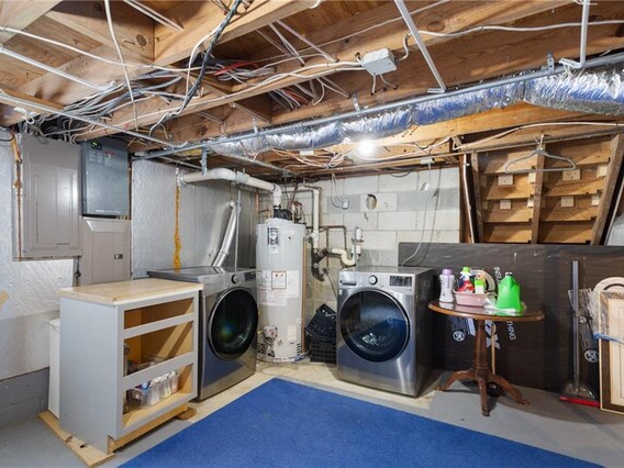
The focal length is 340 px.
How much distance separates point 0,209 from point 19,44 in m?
1.20

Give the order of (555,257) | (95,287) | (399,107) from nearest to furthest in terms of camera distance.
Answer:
(399,107) → (95,287) → (555,257)

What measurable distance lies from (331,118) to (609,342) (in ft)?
8.63

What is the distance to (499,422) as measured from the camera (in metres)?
2.37

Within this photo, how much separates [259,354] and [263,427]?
1203 millimetres

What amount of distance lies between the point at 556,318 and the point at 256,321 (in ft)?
8.33

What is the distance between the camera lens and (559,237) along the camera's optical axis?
126 inches

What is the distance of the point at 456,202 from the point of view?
330cm

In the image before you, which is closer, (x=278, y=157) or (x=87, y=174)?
(x=87, y=174)

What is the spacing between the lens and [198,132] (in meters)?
2.40

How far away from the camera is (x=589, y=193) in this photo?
2.83 metres

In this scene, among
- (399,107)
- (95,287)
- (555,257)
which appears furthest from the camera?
(555,257)

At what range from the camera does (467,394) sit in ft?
8.95

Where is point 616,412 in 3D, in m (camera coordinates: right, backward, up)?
(2.17, -2.51, -1.27)

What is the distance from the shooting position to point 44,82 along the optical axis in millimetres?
1689

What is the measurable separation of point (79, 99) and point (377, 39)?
5.03 feet

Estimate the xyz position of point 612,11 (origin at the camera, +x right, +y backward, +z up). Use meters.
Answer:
(1.08, -1.27, 0.80)

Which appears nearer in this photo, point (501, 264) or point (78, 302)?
point (78, 302)

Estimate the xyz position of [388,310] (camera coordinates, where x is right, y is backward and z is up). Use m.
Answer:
(0.63, -2.83, -0.63)

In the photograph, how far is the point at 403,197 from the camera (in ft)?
11.6

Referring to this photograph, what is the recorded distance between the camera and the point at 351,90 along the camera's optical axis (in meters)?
1.83

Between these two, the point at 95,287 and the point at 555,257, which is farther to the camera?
the point at 555,257

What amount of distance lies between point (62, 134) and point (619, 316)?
4288 mm
